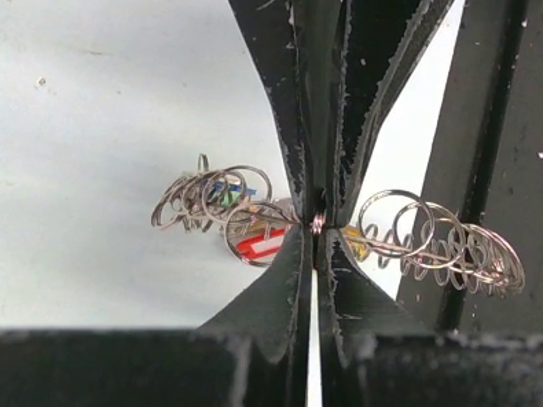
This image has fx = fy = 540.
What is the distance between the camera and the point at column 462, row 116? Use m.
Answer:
0.346 meters
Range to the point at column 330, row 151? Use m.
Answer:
0.133 meters
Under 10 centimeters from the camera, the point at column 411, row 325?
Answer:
Yes
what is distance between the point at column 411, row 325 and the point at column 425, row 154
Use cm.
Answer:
27.6 centimeters
